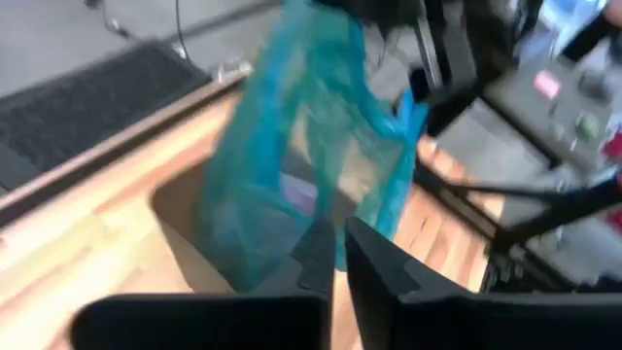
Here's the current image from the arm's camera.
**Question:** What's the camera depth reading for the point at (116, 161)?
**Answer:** 560 millimetres

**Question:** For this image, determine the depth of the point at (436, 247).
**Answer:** 711 millimetres

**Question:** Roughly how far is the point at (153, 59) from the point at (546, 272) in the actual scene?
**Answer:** 1234 millimetres

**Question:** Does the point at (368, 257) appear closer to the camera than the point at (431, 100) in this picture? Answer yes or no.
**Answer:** yes

